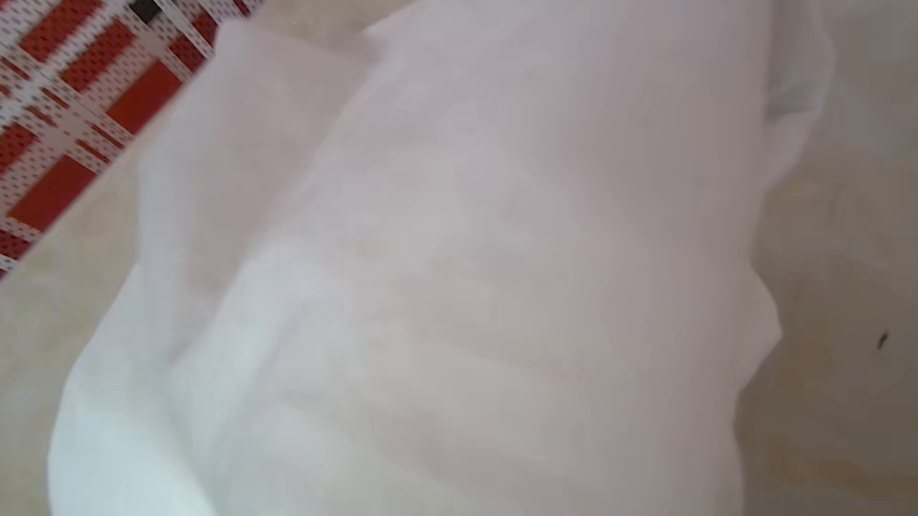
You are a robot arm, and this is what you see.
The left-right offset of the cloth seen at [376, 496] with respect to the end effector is 7 millimetres left.
